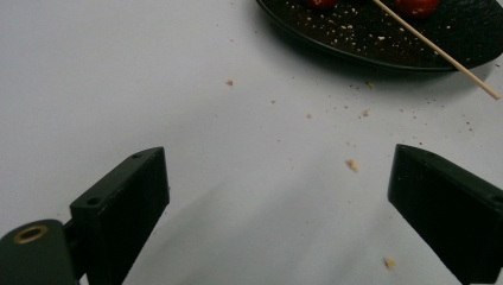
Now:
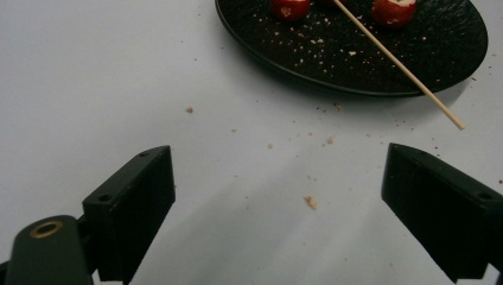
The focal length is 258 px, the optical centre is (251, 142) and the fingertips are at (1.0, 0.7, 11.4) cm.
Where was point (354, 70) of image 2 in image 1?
[385, 51]
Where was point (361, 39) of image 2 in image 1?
[387, 27]
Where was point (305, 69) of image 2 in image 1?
[339, 47]
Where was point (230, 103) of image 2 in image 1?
[268, 79]
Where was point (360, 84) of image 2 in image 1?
[393, 60]
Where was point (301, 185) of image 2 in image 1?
[342, 151]
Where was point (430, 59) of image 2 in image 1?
[456, 44]
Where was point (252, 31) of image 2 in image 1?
[286, 15]
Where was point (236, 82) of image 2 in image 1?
[272, 61]
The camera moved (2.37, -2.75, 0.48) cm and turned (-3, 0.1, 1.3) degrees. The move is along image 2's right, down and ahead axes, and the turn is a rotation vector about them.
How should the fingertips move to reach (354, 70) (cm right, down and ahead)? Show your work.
Same point in image 1: (385, 51)
Lens distortion: small
With the camera's turn undone = (385, 51) rotated by (3, -0.1, -1.3) degrees = (385, 33)
Shift in y = 33 - 70 = -37 px
Pixels from centre = 33 - 142 = -109 px
Depth = (focal length * move down - pixels from centre * move ahead) / shift = (258 * (-2.75) - (-109) * 0.48) / (-37) = (-709.5 - (-52.32)) / (-37) = -657.18 / (-37) = 17.8 cm
Right of the camera = (x - centre x) * depth / focal length = (354 - 251) * 17.8 / 258 = 7.1 cm
Down from the camera = (y - centre y) * depth / focal length = (70 - 142) * 17.8 / 258 = -5.0 cm
From the fingertips = (right, down, depth) - fingertips = (7.1, -5.0, 17.8) - (1.0, 0.7, 11.4) = (6.1, -5.7, 6.4) cm
If I closed now, would that point be between the fingertips? no
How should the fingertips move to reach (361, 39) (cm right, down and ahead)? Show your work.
Same point in image 1: (387, 27)
Lens distortion: small
With the camera's turn undone = (387, 27) rotated by (3, -0.1, -1.3) degrees = (387, 7)
Shift in y = 7 - 39 = -32 px
Pixels from centre = 7 - 142 = -135 px
Depth = (focal length * move down - pixels from centre * move ahead) / shift = (258 * (-2.75) - (-135) * 0.48) / (-32) = (-709.5 - (-64.8)) / (-32) = -644.7 / (-32) = 20.1 cm
Right of the camera = (x - centre x) * depth / focal length = (361 - 251) * 20.1 / 258 = 8.6 cm
Down from the camera = (y - centre y) * depth / focal length = (39 - 142) * 20.1 / 258 = -8.0 cm
From the fingertips = (right, down, depth) - fingertips = (8.6, -8.0, 20.1) - (1.0, 0.7, 11.4) = (7.6, -8.7, 8.7) cm
If I closed now, would that point be between the fingertips? no
